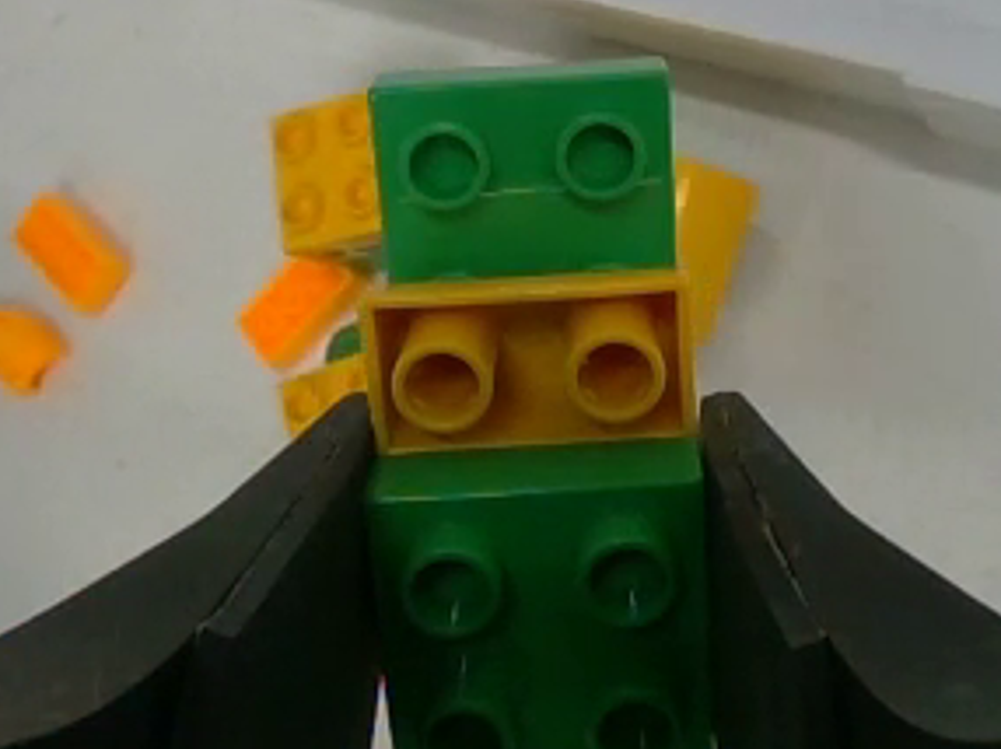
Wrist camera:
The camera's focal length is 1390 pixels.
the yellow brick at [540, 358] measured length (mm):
31
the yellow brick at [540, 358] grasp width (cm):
1.6
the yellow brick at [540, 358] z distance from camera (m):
0.131
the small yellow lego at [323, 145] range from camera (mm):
300
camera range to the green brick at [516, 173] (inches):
5.6
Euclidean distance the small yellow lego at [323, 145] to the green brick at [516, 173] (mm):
167
